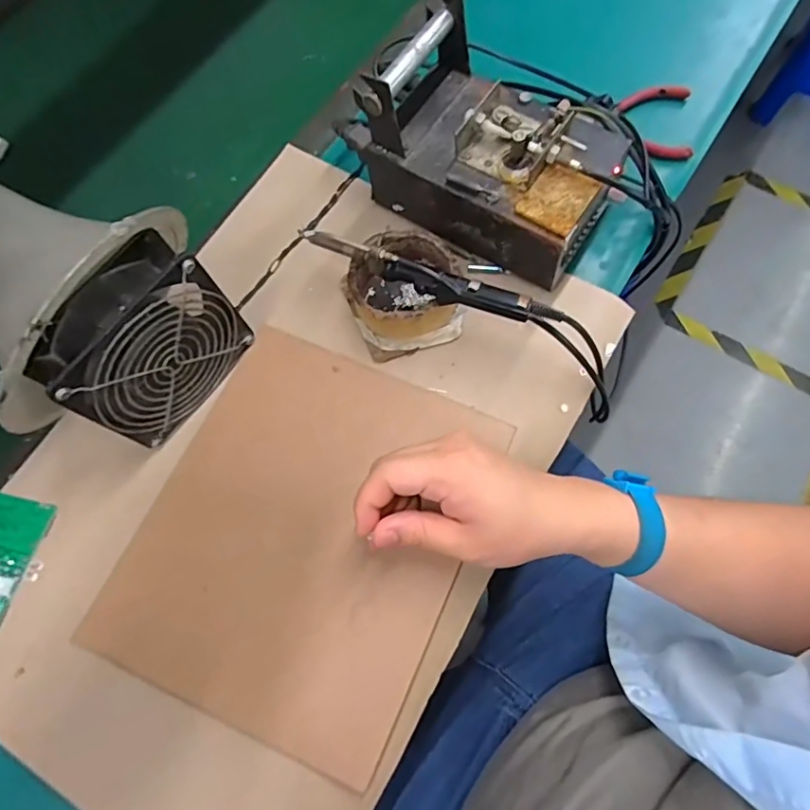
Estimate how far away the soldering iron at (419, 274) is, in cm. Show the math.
Edge pixels: (304, 236), (561, 321)
Actual size parallel to the image plane ~ 19.9 cm
Size in pixels = sqrt((561 - 304)**2 + (321 - 236)**2) = 271 px
Focal length ~ 550 px
Depth = focal length * actual size / size in pixels = 550 * 19.9 / 271 = 40.4 cm
